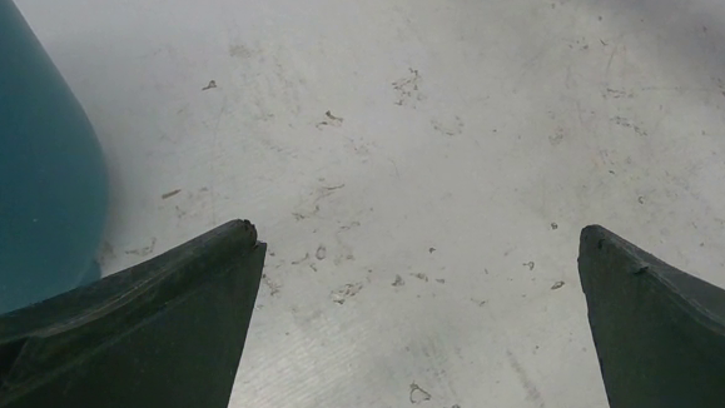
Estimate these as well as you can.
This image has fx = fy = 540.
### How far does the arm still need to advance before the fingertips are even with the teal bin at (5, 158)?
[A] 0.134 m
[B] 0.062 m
B

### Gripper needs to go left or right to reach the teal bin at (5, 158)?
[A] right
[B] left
B

